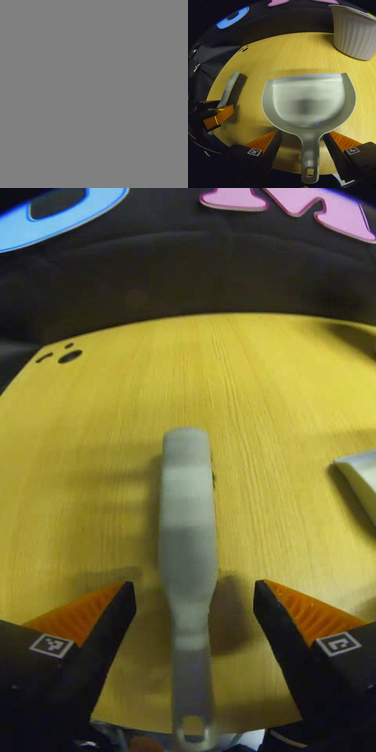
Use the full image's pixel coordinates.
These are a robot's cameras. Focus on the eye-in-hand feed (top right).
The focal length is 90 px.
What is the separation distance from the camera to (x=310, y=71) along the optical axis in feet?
0.710

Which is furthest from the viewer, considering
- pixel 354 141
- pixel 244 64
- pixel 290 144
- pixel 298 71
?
pixel 244 64

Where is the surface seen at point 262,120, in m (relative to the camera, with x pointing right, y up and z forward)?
(-0.052, -0.075, 0.200)

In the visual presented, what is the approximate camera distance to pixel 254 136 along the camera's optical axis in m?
0.189

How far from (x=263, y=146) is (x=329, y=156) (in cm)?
14.3

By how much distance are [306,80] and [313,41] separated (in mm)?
272

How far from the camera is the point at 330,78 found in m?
0.161

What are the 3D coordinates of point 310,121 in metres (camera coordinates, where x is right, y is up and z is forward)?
(0.055, -0.063, 0.153)

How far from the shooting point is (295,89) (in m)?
0.189

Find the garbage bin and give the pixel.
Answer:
[356, 34]

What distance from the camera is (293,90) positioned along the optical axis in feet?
0.622

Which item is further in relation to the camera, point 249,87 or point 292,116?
point 249,87

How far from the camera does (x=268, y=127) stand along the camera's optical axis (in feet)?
0.616

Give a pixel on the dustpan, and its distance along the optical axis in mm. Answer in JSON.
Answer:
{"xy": [308, 100], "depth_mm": 171}

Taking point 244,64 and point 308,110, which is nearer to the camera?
point 308,110

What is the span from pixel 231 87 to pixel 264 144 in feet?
0.697

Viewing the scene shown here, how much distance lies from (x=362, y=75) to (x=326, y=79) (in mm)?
135

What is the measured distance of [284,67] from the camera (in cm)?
25.2

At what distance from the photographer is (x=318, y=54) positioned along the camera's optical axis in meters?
0.239
